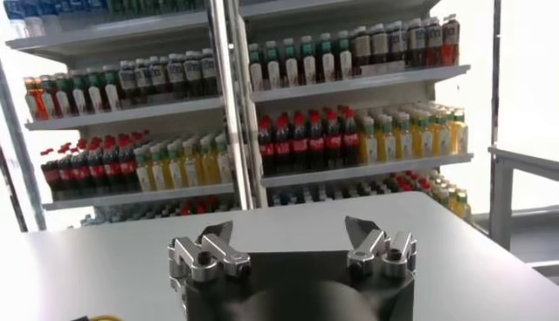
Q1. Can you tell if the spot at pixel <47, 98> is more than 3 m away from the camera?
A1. No

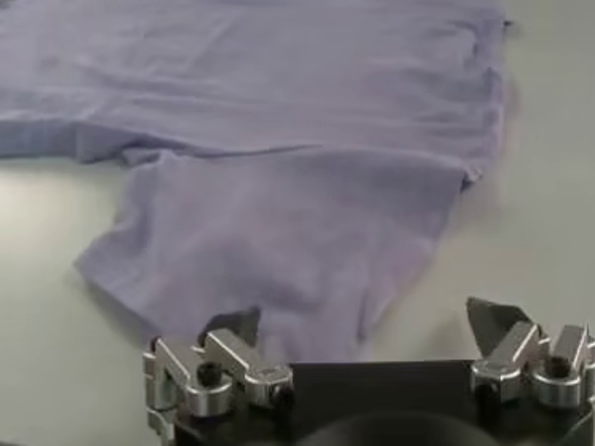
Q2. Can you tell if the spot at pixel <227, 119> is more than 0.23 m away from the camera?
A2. Yes

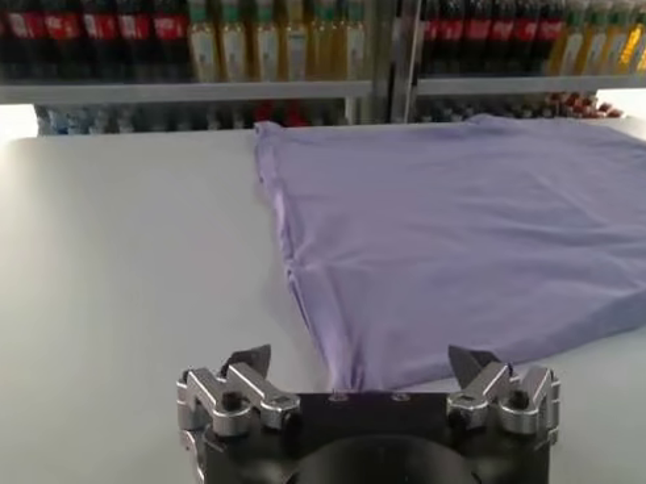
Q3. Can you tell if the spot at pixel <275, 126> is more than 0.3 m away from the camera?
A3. Yes

